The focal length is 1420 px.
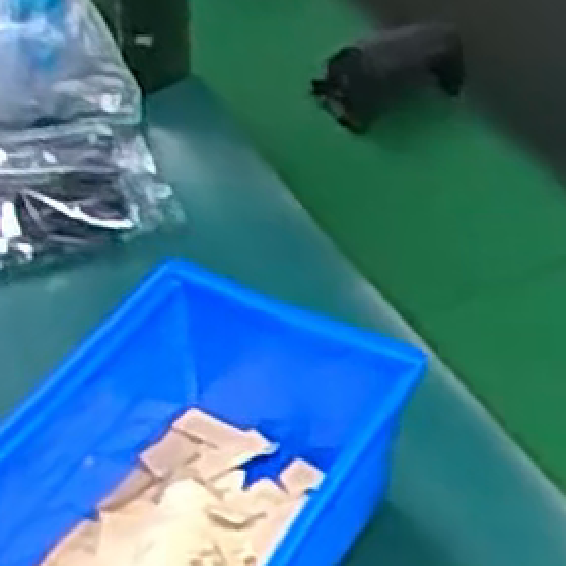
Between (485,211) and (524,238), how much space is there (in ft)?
0.087

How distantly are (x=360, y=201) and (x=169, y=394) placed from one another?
0.550ft

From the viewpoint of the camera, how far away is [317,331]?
503 mm

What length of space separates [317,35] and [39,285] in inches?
8.98

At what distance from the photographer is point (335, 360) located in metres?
0.502

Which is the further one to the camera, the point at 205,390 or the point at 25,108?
the point at 25,108

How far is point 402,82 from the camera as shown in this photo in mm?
759

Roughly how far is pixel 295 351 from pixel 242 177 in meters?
0.189

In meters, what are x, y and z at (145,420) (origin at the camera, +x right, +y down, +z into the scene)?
(-0.054, 0.054, 0.553)

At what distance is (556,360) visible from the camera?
0.594 meters

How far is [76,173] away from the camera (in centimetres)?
65.6

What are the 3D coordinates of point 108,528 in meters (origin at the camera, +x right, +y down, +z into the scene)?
(-0.062, 0.088, 0.506)

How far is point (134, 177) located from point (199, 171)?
40 mm

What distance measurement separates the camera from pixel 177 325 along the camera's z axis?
0.533m

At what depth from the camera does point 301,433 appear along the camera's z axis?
1.792ft

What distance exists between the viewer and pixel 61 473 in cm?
49.5

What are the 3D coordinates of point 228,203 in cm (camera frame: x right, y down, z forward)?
(-2.6, -3.7, 67.5)

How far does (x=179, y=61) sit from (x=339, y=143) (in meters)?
0.091

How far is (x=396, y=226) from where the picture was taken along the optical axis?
0.661 metres
